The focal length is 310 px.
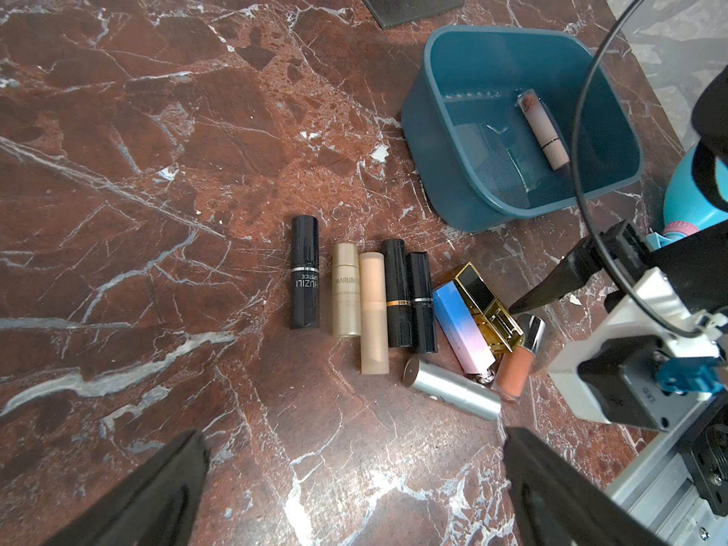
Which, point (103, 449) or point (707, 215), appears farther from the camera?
point (707, 215)

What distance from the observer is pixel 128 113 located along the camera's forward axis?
208 millimetres

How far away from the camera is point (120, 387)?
171 millimetres

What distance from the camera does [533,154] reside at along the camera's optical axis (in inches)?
14.25

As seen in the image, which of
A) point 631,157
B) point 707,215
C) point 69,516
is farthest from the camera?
point 707,215

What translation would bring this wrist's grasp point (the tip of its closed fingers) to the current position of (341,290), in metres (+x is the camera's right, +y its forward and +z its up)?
(-0.013, 0.122, 0.038)

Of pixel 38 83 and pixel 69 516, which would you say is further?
pixel 38 83

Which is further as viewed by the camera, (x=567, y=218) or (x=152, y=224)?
(x=567, y=218)

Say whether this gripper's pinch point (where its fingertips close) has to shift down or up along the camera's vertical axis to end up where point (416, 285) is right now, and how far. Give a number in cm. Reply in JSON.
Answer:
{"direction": "up", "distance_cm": 4.1}

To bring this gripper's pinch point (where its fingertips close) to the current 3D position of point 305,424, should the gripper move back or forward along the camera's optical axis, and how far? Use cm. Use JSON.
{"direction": "forward", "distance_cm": 10.8}

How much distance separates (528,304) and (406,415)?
5.24 inches

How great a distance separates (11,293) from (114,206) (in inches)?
2.67

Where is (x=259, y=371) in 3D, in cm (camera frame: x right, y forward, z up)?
(-7.0, 20.1, -6.1)

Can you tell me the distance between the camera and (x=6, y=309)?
0.160 m

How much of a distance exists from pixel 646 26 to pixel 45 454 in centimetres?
94.7

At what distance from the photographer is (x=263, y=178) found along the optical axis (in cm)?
23.4

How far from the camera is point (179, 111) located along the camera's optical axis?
0.727 ft

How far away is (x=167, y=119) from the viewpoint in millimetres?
217

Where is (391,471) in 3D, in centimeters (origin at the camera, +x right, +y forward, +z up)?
(1.9, 21.7, -13.1)

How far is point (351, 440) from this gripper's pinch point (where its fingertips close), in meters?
0.130

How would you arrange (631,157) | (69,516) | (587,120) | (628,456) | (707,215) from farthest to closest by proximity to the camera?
(707,215) → (587,120) → (631,157) → (628,456) → (69,516)

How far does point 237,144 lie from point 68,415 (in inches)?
7.51

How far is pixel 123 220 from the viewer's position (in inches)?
7.53

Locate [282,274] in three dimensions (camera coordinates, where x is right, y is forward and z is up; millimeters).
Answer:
(-60, 222, -1)

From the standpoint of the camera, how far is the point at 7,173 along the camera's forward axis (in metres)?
0.174

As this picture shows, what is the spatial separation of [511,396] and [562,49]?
34.4 cm

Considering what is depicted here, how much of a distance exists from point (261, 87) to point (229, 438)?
0.819 ft
